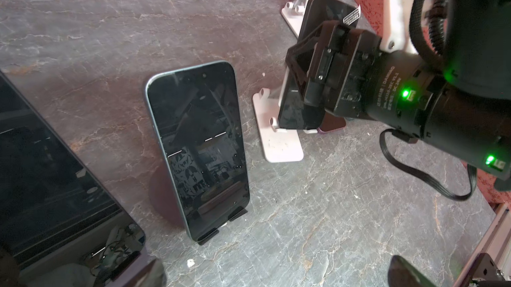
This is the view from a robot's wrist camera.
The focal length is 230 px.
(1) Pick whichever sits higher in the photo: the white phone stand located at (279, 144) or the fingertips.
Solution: the white phone stand located at (279, 144)
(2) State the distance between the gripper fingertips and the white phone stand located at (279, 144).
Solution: 243mm
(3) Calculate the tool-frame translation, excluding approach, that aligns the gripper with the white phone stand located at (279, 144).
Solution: right by 4mm and down by 67mm
